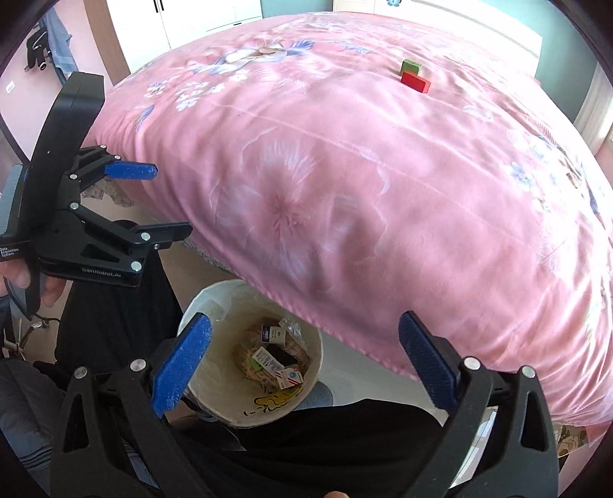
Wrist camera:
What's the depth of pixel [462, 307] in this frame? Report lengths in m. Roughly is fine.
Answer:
Around 0.13 m
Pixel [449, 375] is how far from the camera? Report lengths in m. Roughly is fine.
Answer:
Around 0.06 m
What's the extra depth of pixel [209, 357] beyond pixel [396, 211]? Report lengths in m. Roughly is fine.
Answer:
Around 0.26 m
